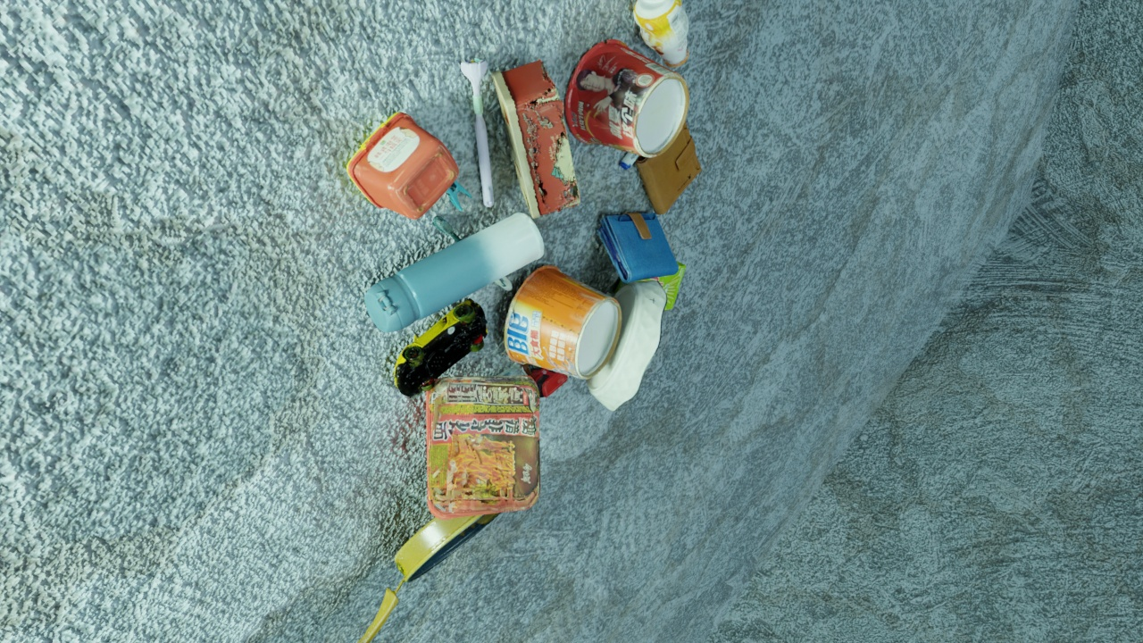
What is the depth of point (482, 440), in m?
1.075
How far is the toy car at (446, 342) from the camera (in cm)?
104.6
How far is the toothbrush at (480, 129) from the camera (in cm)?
95.2
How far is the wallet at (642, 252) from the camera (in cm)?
124.1
